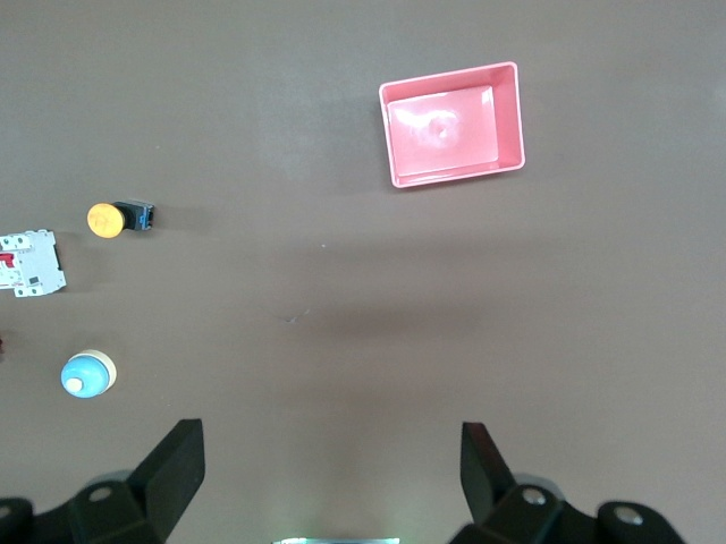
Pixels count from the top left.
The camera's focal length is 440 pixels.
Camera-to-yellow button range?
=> I'd say 48.1 centimeters.
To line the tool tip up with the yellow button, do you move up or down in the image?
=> Up, in the image.
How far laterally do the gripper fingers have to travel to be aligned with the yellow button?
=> About 27.2 centimeters left, I think.
